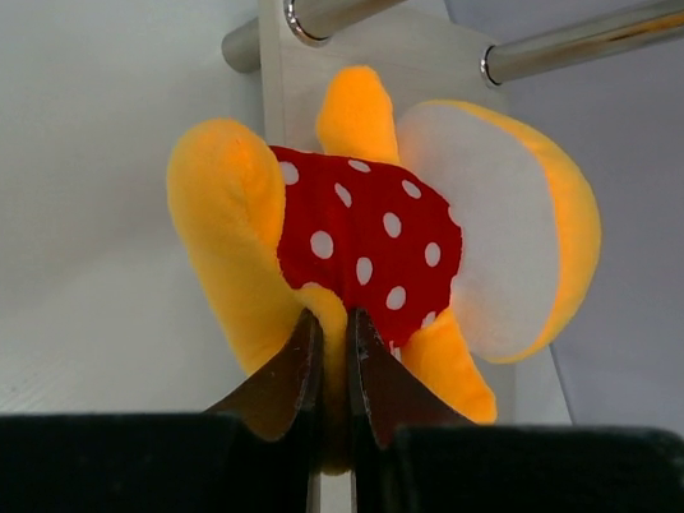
Find the distance between the red polka-dot outfit at (364, 241) and the camera.
1) 0.158 m
2) 0.310 m
1) 0.158 m
dist the red polka-dot outfit at (364, 241) to point (104, 22)?
1) 0.375 m
2) 0.176 m
2) 0.176 m
For this image, determine the depth of point (545, 419).
1) 0.551 m
2) 0.268 m
1) 0.551 m
Please give distance of point (545, 419) from point (54, 178).
1) 1.052 m
2) 0.529 m
3) 0.266 m
4) 0.134 m
2) 0.529 m
Please tell me whether point (104, 22) or point (577, 384) is farther from the camera.
1) point (577, 384)
2) point (104, 22)
1) point (577, 384)
Point (54, 178) and point (503, 147): which of them is farther from the lens?
1) point (54, 178)
2) point (503, 147)
1) point (54, 178)
Seen from the camera, which is farther off, point (582, 120) or point (254, 68)?
1) point (582, 120)
2) point (254, 68)
1) point (582, 120)
